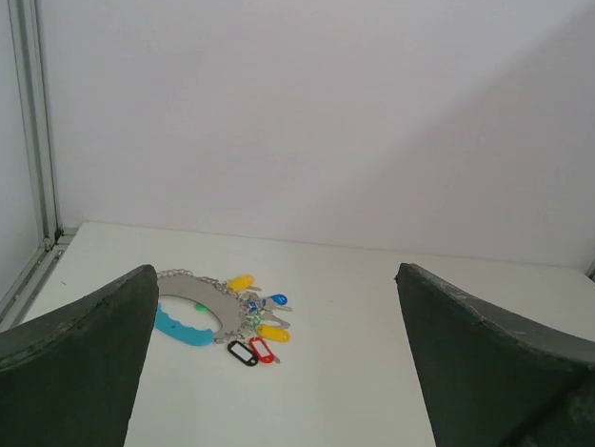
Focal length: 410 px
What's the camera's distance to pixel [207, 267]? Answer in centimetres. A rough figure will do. About 69 cm
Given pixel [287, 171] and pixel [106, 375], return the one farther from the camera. Pixel [287, 171]
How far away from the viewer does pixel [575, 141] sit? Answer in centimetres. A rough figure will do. About 80 cm
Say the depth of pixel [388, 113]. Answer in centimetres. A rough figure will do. About 72 cm
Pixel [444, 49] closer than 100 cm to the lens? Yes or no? Yes
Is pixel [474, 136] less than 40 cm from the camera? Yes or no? No
